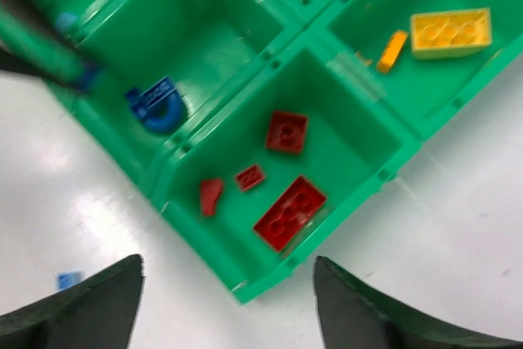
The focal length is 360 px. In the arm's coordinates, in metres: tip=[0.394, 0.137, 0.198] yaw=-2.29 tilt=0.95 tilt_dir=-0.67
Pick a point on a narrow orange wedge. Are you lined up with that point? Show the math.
Narrow orange wedge: at (390, 51)
Spot straight below the gripper: (249, 254)
Gap right in the image ≈ 0.125 m
Gap up in the image ≈ 0.179 m
Image right, in the arm's axes = (cos(yaw), sin(yaw)) = (cos(-2.29), sin(-2.29)) = (-0.659, -0.752)
Image up, in the arm's axes = (-sin(yaw), cos(yaw)) = (0.752, -0.659)
Move = gap right × image right + gap up × image up = 0.125 × (-0.659, -0.752) + 0.179 × (0.752, -0.659) = (0.052, -0.212) m
Goal = tip + move = (0.394, 0.137) + (0.052, -0.212) = (0.446, -0.075) m
Distance to move = √(0.052² + (-0.212)²) = 0.218 m
Lined up (within 0.02 m)? 0.218 ≥ 0.02, so no
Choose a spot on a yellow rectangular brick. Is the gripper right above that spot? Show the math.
Yellow rectangular brick: at (450, 33)
Spot straight below the gripper: (249, 254)
Gap right in the image ≈ 0.176 m
Gap up in the image ≈ 0.190 m
Image right, in the arm's axes = (cos(yaw), sin(yaw)) = (cos(-2.29), sin(-2.29)) = (-0.659, -0.752)
Image up, in the arm's axes = (-sin(yaw), cos(yaw)) = (0.752, -0.659)
Move = gap right × image right + gap up × image up = 0.176 × (-0.659, -0.752) + 0.190 × (0.752, -0.659) = (0.027, -0.258) m
Goal = tip + move = (0.394, 0.137) + (0.027, -0.258) = (0.421, -0.121) m
Distance to move = √(0.027² + (-0.258)²) = 0.259 m
Lined up (within 0.02 m)? 0.259 ≥ 0.02, so no
